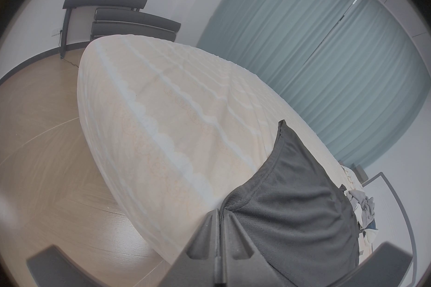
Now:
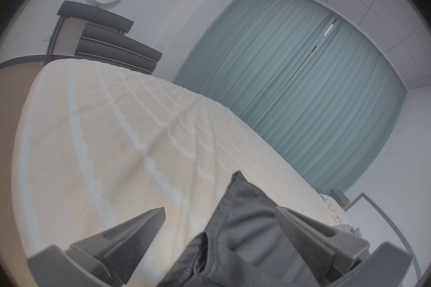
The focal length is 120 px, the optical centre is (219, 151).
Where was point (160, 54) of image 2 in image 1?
[179, 24]
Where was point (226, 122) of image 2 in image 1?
[259, 87]
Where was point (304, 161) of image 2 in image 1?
[329, 132]
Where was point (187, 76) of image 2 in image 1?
[208, 44]
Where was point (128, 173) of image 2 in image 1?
[223, 113]
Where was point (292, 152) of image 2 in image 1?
[317, 121]
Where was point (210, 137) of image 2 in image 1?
[255, 98]
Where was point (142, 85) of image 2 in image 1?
[189, 55]
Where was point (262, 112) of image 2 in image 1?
[289, 79]
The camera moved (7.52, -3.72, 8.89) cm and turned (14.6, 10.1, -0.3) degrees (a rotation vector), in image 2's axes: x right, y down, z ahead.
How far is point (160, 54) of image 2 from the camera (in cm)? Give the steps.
Same point in image 1: (179, 24)
Lens distortion: too large to triangulate
Depth by eye ~ 139.8 cm
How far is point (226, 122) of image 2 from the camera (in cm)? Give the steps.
Same point in image 1: (259, 87)
Lens distortion: too large to triangulate
Depth by eye ~ 63.5 cm
